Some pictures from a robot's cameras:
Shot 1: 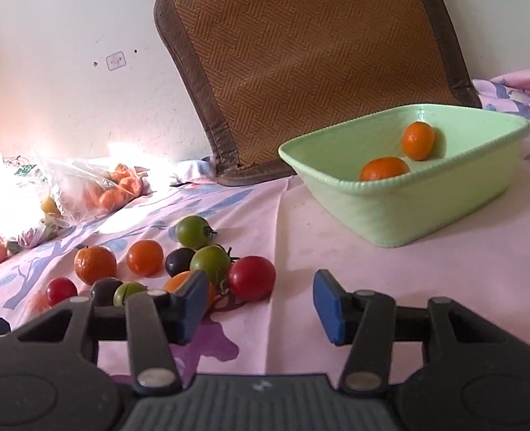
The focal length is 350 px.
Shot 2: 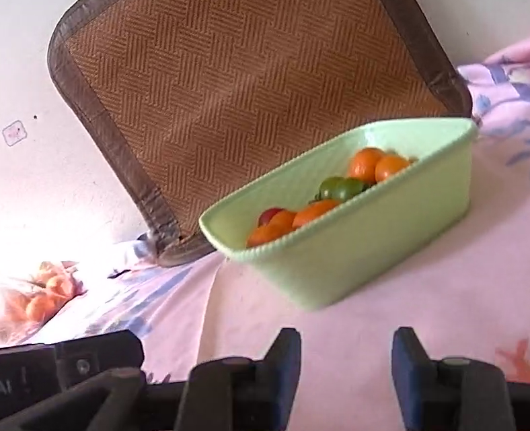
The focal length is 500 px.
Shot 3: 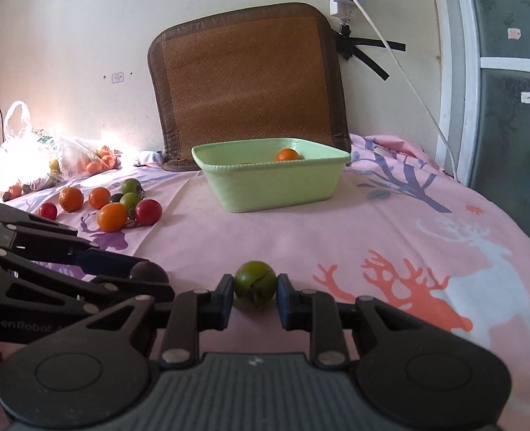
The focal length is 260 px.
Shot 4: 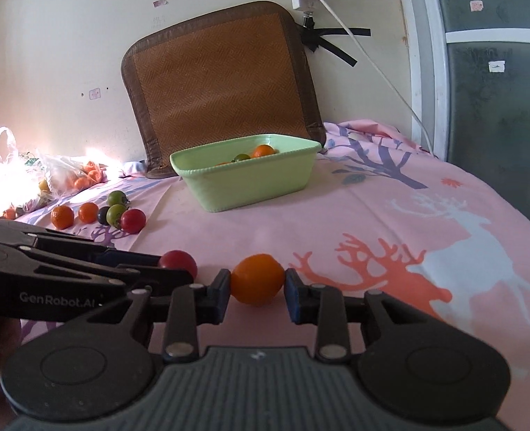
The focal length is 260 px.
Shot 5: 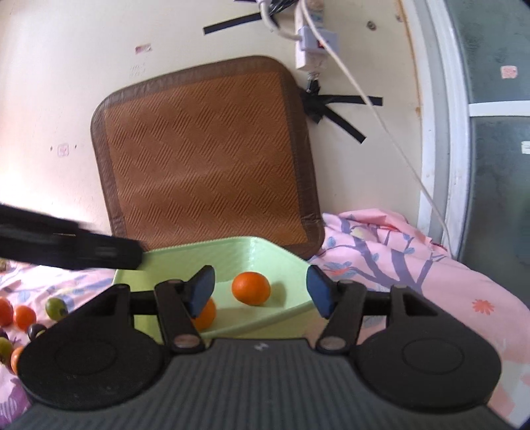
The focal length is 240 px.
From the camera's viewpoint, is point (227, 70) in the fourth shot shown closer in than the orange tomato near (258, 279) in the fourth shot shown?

no

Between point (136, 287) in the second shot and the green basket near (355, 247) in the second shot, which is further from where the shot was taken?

point (136, 287) in the second shot

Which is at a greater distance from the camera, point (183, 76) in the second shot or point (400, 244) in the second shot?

point (183, 76) in the second shot

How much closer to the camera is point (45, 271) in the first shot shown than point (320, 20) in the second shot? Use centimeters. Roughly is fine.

19 cm

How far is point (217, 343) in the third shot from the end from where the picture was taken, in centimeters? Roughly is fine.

13 cm

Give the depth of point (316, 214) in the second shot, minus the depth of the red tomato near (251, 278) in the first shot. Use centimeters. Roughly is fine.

13 cm

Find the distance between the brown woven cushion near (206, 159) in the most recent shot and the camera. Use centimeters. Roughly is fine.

39 cm

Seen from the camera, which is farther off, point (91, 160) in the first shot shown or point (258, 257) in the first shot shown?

point (91, 160) in the first shot shown

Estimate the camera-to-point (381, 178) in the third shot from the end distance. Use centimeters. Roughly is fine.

38 cm

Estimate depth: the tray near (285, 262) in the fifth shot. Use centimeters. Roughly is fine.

25 cm

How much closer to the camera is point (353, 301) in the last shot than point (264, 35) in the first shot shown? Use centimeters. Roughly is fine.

35 cm

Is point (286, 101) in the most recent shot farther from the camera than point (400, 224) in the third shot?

yes

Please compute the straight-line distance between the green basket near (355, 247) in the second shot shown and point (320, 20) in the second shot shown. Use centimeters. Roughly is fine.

32 cm

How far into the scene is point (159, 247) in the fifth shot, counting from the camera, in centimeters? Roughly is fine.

40 cm

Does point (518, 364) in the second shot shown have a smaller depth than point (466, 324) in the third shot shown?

no

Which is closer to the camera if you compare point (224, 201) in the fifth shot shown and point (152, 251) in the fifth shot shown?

point (152, 251) in the fifth shot shown

